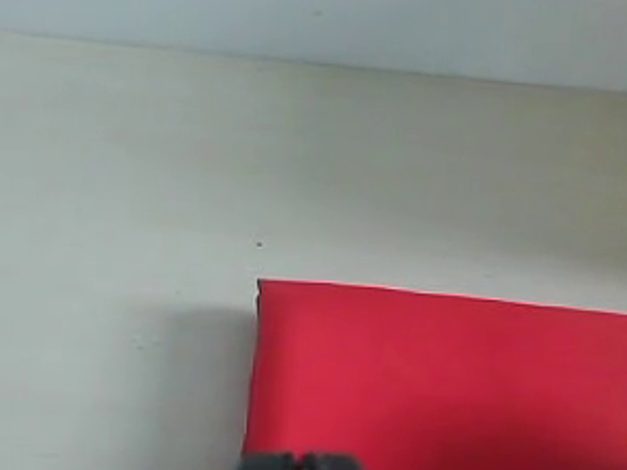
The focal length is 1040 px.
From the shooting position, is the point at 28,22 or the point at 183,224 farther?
the point at 28,22

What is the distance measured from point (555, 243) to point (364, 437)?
196mm

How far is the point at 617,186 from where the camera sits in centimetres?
58.1

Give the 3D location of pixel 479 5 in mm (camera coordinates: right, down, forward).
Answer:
(104, -144, 660)

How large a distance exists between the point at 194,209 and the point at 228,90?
144 mm

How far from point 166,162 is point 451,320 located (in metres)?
0.199

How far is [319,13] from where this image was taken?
0.666 meters

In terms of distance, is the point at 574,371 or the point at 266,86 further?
the point at 266,86

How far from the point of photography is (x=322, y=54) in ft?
2.239

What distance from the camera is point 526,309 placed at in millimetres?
443

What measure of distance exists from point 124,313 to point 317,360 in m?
0.092

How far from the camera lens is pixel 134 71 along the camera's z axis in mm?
652

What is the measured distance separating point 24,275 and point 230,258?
0.092m

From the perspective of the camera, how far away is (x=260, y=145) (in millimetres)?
584

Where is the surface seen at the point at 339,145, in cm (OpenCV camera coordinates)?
(1.4, -5.1, 59.2)

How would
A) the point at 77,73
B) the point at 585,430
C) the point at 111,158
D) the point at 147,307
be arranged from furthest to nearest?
the point at 77,73 > the point at 111,158 > the point at 147,307 > the point at 585,430

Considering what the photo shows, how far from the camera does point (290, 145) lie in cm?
58.7

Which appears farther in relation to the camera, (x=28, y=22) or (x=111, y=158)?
(x=28, y=22)

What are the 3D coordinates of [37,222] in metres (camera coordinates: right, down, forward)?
(-0.131, -0.006, 0.495)

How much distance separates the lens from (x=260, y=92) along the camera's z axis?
0.643 meters

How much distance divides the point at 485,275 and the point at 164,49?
29.5 centimetres

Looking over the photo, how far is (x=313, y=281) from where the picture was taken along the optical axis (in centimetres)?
46.3

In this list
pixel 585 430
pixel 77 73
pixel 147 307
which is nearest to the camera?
pixel 585 430
